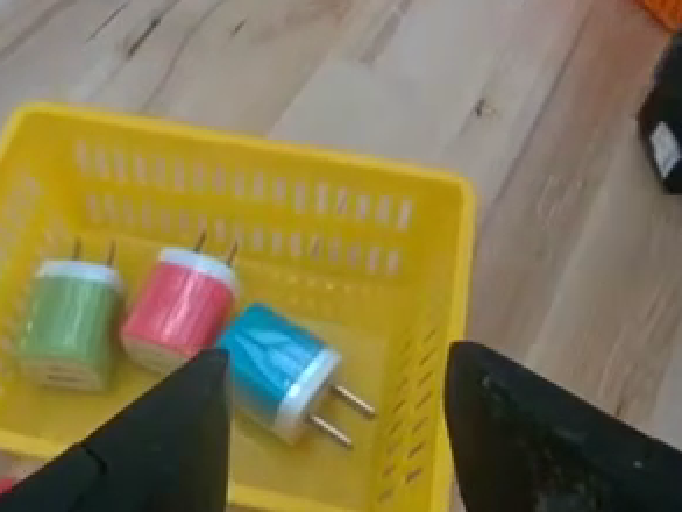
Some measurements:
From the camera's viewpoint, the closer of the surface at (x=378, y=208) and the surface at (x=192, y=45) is the surface at (x=378, y=208).
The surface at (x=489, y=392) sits 9 cm from the camera.
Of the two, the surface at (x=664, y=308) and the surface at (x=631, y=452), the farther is the surface at (x=664, y=308).
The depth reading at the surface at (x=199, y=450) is 8 cm.
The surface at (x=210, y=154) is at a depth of 24 cm.
